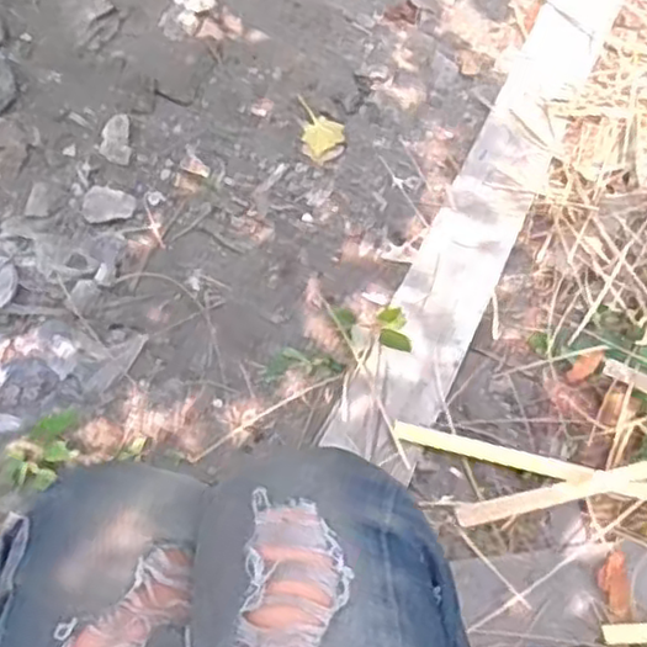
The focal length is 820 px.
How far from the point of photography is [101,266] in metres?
1.04

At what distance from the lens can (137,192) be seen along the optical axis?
1100mm

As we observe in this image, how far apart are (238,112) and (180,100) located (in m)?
0.08

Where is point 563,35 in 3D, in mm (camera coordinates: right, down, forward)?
(367, -440, 1223)

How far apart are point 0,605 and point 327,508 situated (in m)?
0.19

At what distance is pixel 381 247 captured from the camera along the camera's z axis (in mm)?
1068

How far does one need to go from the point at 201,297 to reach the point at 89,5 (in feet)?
1.59

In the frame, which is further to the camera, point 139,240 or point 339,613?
point 139,240

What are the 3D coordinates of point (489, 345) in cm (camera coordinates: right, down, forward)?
(20.3, 2.7, 99.2)

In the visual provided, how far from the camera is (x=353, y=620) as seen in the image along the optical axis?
1.233 feet

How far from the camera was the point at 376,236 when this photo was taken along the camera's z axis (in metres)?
1.08

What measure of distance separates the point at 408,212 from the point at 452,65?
26.6 cm

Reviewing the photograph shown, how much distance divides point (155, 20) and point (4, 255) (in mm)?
412

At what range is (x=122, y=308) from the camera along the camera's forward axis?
101.9 cm

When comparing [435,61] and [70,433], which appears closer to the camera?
[70,433]

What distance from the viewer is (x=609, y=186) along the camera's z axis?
1.08 metres

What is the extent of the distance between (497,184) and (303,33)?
0.37 meters

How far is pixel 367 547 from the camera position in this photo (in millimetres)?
394

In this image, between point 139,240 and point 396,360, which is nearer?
point 396,360

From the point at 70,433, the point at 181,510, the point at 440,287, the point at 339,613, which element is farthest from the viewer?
the point at 440,287

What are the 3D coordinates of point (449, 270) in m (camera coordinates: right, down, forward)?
(0.160, -0.068, 1.038)

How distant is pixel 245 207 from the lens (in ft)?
3.60

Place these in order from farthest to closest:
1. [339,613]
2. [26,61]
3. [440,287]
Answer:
[26,61], [440,287], [339,613]
